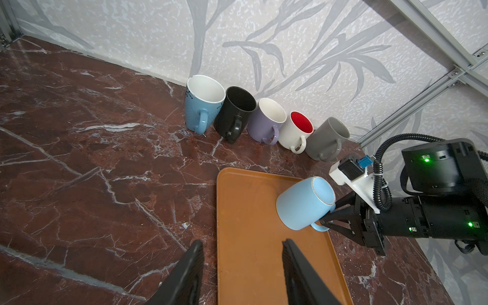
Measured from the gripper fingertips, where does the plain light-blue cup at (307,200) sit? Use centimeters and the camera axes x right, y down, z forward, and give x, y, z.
[12.6, 3.8, 23.8]

